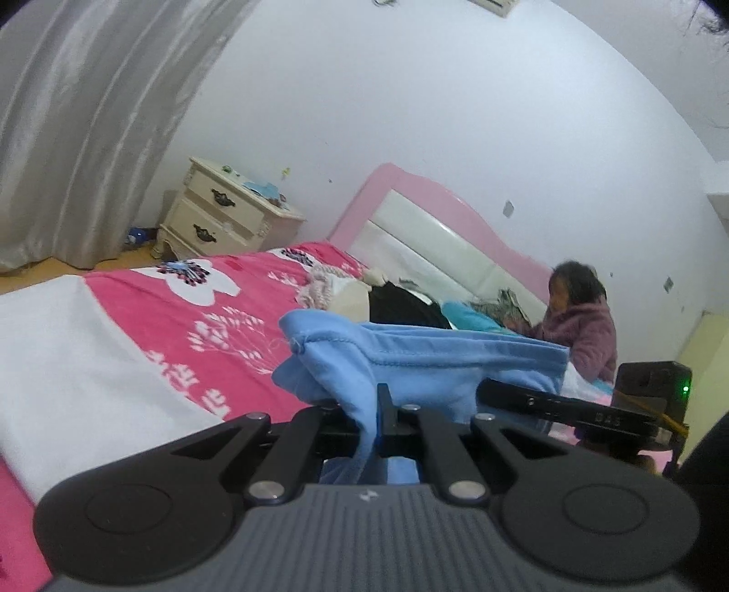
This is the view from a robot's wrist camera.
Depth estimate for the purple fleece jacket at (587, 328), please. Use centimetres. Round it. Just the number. 97
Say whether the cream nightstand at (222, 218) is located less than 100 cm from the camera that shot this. No
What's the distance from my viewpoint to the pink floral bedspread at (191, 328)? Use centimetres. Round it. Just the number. 45
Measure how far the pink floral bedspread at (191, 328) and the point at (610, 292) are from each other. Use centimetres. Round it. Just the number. 186
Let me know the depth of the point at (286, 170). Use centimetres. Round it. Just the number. 159
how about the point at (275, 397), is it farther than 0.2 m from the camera Yes
